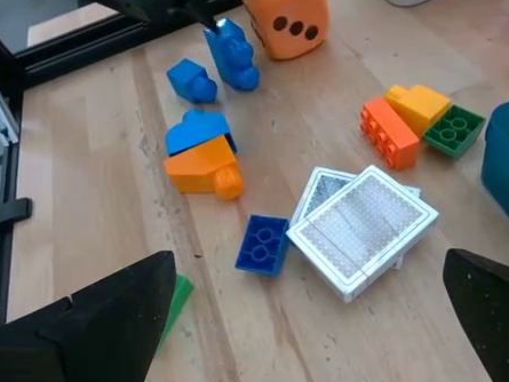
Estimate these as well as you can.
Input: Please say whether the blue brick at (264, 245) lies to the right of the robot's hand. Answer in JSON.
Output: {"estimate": false}
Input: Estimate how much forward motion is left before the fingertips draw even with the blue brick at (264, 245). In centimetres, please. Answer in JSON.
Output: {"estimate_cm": 16.6}
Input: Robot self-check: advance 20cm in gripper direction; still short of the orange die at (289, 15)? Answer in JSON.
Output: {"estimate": true}
